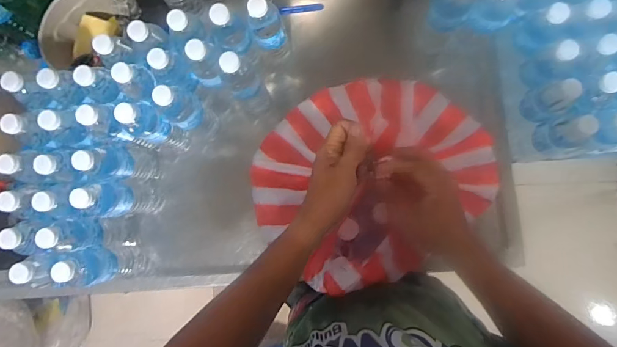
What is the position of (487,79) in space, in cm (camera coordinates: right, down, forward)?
(35.5, -18.6, 74.8)

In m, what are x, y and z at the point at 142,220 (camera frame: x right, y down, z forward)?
(-0.347, 0.099, 0.789)

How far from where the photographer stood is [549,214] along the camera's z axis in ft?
5.334

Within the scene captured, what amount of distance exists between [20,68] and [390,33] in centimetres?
84.8

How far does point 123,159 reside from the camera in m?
0.653

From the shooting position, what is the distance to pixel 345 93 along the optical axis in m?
0.533

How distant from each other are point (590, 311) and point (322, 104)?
5.524 feet

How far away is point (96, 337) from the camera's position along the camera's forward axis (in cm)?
157.9

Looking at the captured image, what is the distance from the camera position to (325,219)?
0.443 metres

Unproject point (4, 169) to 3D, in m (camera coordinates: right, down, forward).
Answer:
(-0.476, -0.006, 0.591)

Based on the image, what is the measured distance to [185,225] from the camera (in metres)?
0.766

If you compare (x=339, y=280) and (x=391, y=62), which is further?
(x=391, y=62)

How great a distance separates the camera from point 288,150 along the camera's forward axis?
21.69 inches

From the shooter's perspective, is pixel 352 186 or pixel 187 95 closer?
pixel 352 186

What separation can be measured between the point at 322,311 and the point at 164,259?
413 millimetres

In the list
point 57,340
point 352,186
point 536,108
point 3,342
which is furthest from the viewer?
point 57,340

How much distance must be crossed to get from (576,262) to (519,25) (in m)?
1.342

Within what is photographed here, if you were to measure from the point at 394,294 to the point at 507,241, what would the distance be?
0.322m

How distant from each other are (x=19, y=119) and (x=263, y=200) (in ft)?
1.399

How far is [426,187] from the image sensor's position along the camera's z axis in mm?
446

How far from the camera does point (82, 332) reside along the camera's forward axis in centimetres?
152.1

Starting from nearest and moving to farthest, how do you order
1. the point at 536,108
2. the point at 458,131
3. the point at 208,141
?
the point at 458,131 < the point at 536,108 < the point at 208,141

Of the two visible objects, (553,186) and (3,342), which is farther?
(553,186)
